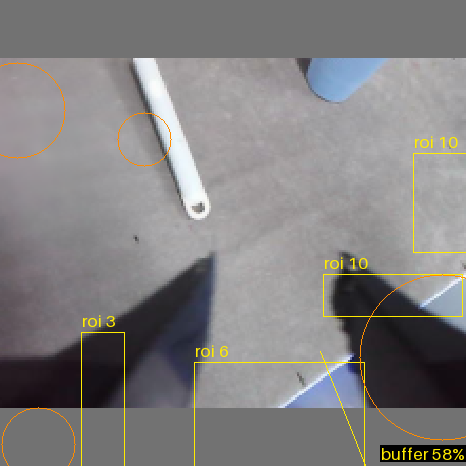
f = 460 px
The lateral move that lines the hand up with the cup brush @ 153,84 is 110 mm left.
